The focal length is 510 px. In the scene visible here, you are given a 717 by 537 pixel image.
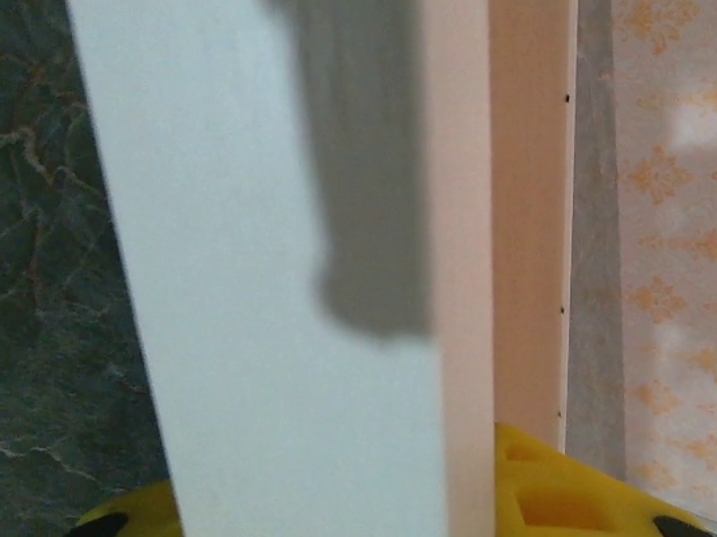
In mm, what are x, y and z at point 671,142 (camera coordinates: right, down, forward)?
(286, -116, 450)

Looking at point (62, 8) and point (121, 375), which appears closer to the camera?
point (62, 8)

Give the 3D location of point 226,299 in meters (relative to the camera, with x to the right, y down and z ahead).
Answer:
(-0.011, 0.003, 0.045)

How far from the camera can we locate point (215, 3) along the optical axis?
0.039 meters

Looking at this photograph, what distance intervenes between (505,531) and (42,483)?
0.437 feet

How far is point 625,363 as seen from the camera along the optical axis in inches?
23.82

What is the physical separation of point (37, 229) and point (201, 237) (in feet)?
0.368

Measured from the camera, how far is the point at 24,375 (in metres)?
0.135

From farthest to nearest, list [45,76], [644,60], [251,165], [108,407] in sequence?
[644,60] → [108,407] → [45,76] → [251,165]

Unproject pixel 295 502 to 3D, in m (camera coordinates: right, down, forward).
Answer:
(-0.006, 0.022, 0.048)

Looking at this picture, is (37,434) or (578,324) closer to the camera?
(37,434)

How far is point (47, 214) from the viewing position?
134mm

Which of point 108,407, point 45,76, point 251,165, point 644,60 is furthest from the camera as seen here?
point 644,60

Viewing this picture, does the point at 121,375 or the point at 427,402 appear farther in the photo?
the point at 121,375

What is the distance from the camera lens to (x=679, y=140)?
0.445 m

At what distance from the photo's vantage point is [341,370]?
44 millimetres

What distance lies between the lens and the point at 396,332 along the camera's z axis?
4.2 cm

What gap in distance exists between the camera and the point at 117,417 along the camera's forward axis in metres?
0.154

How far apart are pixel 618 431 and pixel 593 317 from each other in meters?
0.235

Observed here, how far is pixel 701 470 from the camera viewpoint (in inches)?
24.24

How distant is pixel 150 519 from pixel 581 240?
43.5cm

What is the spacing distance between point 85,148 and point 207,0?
0.117 metres

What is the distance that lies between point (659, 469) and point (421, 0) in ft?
2.586
